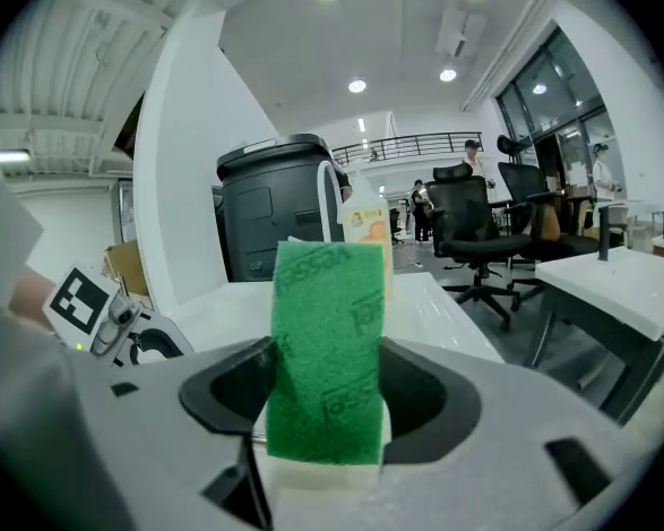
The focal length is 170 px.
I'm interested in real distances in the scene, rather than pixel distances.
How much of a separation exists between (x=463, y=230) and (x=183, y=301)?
1.703m

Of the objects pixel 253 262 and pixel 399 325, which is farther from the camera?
pixel 253 262

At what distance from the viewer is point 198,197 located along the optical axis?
52.0cm

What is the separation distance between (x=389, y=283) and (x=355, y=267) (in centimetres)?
27.8

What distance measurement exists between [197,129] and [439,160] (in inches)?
255.51

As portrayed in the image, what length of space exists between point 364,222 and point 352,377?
28.9 cm

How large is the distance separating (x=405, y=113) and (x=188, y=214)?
649.0 centimetres

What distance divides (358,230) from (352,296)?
258 mm

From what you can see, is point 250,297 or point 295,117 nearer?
point 250,297

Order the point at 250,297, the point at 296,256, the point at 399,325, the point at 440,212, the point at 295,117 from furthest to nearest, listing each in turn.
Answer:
the point at 295,117
the point at 440,212
the point at 250,297
the point at 399,325
the point at 296,256

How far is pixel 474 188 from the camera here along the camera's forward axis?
3.598 feet

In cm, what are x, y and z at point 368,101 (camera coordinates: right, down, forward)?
(107.9, -454.9, 355.0)

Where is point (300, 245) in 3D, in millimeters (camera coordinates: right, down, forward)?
(-19, -12, 103)

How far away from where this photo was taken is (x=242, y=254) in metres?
0.675

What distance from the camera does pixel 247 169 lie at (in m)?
0.602

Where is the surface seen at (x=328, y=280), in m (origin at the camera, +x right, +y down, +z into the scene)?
(-0.002, 0.009, 0.100)

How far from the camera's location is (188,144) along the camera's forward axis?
43.9 cm

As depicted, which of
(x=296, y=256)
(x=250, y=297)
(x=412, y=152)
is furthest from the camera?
(x=412, y=152)

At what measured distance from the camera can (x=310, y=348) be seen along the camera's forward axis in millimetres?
95

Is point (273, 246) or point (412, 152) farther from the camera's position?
point (412, 152)

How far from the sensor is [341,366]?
93mm

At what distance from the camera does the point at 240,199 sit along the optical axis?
629mm

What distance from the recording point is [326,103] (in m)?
3.496
